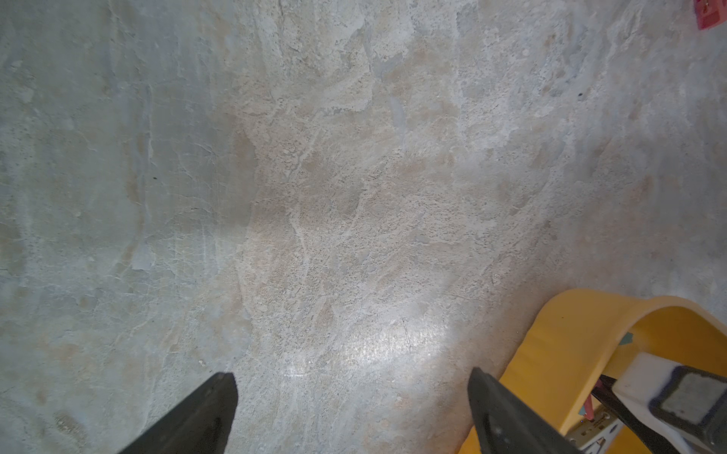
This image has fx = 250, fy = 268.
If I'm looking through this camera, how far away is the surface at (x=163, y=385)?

18cm

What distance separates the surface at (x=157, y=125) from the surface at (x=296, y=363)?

18cm

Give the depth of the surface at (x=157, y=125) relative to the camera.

16cm

